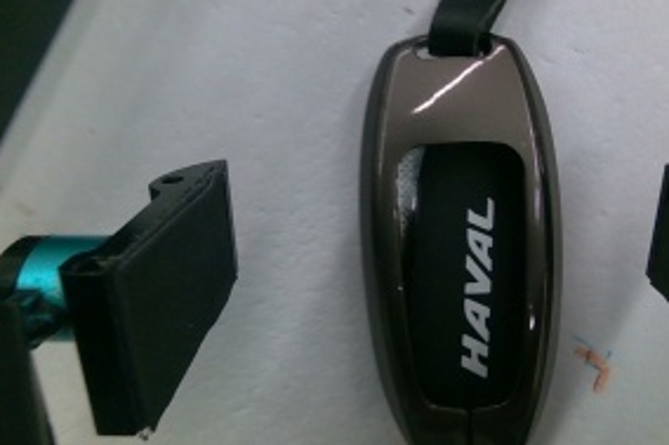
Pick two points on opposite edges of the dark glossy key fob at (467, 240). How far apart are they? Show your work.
True size ≈ 3.9 cm
Edge pixels: (363, 240), (559, 240)
Apparent size = 559 - 363 = 196 px
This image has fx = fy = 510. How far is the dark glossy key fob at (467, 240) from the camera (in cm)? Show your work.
Distance from the camera = focal length × true size / apparent size = 510 × 3.9 / 196 = 10.1 cm
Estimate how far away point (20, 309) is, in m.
0.06
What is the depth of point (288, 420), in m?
0.11
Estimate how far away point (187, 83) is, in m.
0.12
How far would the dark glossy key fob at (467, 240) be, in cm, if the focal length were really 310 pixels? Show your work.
Distance from the camera = focal length × true size / apparent size = 310 × 3.9 / 196 = 6.2 cm
